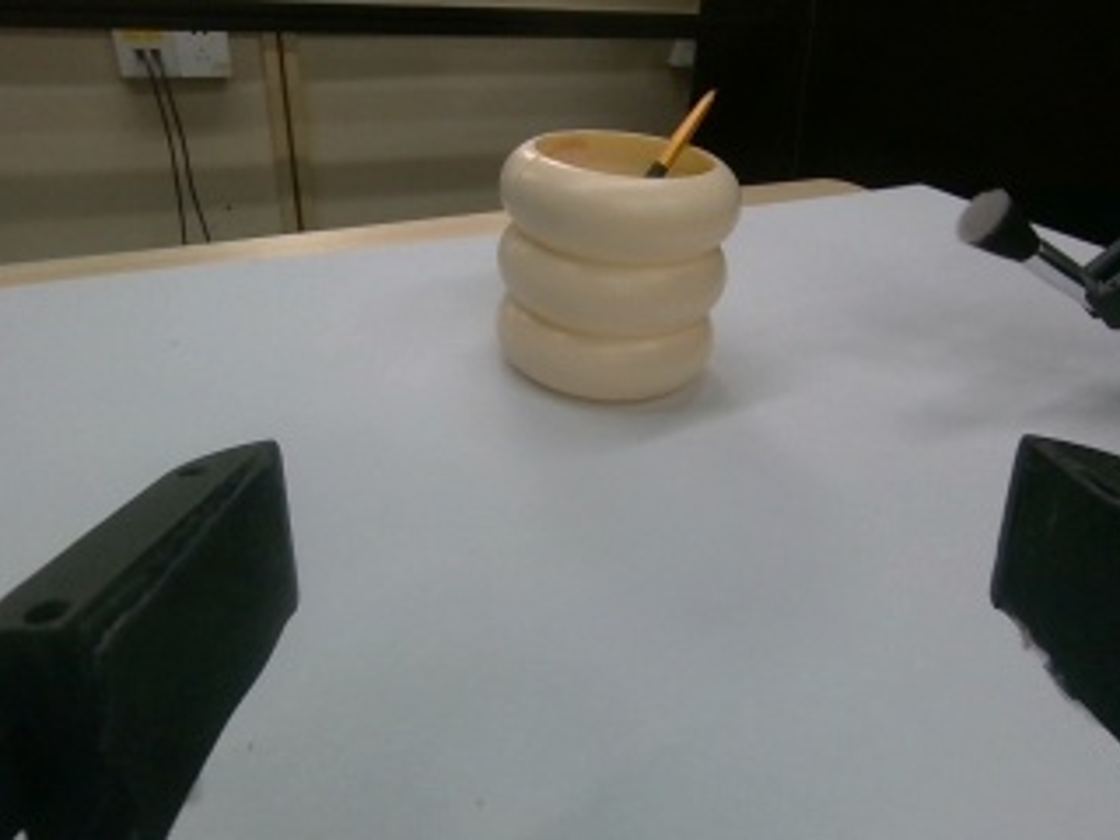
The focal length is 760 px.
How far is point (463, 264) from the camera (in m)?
0.459
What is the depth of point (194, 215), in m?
1.380
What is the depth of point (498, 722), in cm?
19.8
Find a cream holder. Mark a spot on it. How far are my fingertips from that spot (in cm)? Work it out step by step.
Where the fingertips would meet: at (632, 470), depth ≈ 11.4 cm
Cream holder: at (610, 239), depth ≈ 29.2 cm
Forward = object depth − fingertip depth = 29.2 − 11.4 = 17.8 cm
Right of the fingertips ≈ 0.7 cm
Down from the fingertips ≈ -7.7 cm
Total distance = √(forward² + right² + down²) = √(17.8² + 0.7² + (-7.7)²) = 19.4 cm
